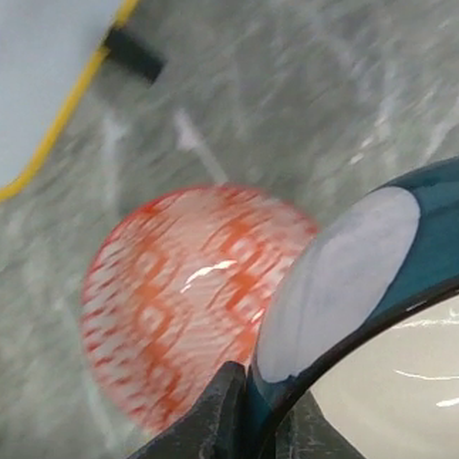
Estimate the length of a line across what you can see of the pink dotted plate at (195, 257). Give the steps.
Actual size: about 11.0 cm
Opposite edges: (120, 407), (235, 187)
Size in the image = sqrt((235 - 120)^2 + (407 - 187)^2) = 248 px
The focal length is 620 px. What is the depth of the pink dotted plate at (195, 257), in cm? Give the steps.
Distance from the camera = focal length * actual size / size in the image = 620 * 11.0 / 248 = 27.5 cm
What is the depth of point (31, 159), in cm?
28.4
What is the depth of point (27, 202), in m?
0.313
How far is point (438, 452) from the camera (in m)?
0.166
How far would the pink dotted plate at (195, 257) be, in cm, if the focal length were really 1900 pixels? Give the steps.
Distance from the camera = focal length * actual size / size in the image = 1900 * 11.0 / 248 = 84.3 cm
